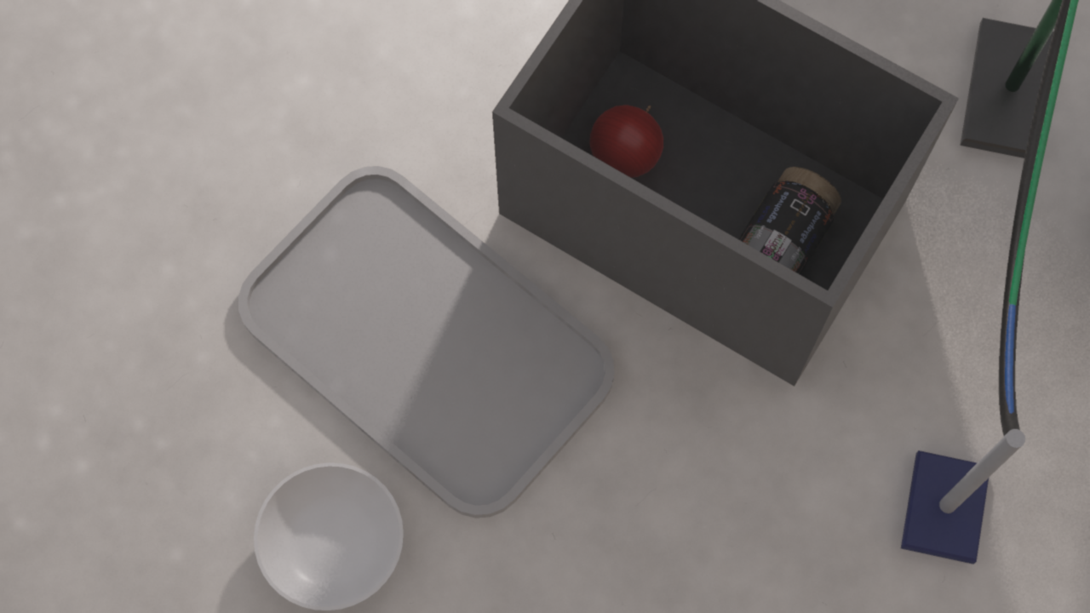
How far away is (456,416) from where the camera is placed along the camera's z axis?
1554mm

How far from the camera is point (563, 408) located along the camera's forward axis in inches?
61.28

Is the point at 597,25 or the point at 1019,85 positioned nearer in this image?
the point at 597,25

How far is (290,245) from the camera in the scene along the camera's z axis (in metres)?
1.595

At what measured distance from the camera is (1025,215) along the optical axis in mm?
1428

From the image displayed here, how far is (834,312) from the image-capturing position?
1482 mm

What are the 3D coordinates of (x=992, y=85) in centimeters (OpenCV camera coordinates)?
(40.1, -19.8, 163.6)

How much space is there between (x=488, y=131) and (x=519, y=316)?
0.582ft

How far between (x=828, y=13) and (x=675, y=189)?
22.7 cm

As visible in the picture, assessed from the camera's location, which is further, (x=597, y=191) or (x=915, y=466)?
(x=915, y=466)

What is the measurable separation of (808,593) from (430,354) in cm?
37.8

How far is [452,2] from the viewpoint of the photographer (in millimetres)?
1679

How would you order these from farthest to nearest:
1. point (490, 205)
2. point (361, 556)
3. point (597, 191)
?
1. point (490, 205)
2. point (361, 556)
3. point (597, 191)

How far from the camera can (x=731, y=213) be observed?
1.611 m

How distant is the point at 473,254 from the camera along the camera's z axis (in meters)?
1.600

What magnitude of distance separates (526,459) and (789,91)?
15.02 inches

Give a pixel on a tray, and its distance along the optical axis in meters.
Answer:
[427,340], 1.575 meters

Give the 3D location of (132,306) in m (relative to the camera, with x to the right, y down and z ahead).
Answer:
(-0.359, 0.000, 1.588)
